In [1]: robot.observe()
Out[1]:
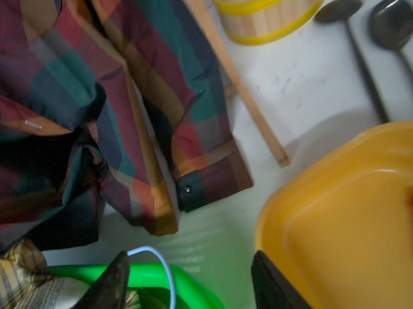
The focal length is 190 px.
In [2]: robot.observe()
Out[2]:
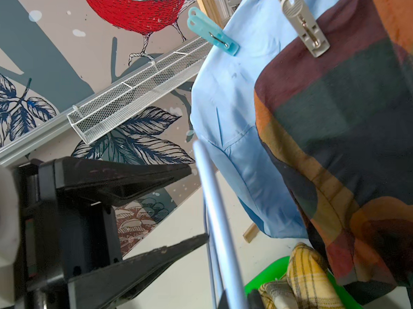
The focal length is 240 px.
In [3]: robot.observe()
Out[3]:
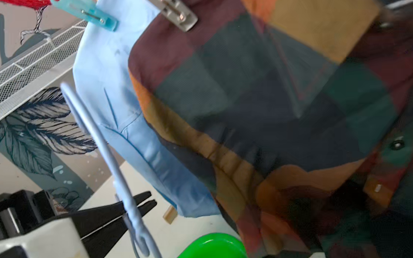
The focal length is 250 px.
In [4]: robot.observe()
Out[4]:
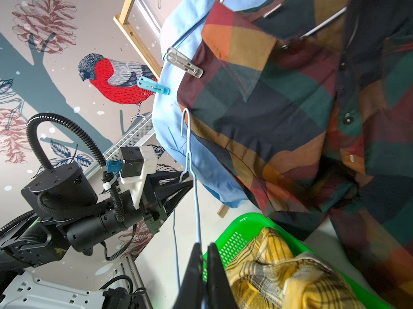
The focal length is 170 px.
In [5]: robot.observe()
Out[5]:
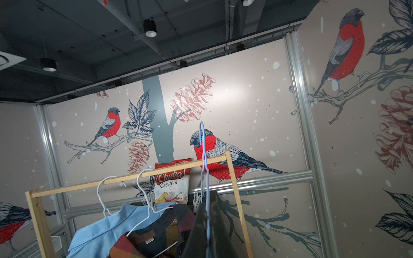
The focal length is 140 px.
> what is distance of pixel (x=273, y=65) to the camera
602mm
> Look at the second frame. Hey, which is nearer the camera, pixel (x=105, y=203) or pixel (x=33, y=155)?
pixel (x=105, y=203)
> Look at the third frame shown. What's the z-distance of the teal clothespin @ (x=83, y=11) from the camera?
218mm
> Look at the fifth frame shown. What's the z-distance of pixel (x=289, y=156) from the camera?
624mm
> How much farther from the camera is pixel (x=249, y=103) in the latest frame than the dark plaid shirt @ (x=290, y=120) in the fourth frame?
372mm
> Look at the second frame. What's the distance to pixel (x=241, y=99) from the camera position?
280mm
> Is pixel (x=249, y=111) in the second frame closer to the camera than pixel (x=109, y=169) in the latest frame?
yes
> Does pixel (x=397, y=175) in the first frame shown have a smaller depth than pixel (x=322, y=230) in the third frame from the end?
yes
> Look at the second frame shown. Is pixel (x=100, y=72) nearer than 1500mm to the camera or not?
yes
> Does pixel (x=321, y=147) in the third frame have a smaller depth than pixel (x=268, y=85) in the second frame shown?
no
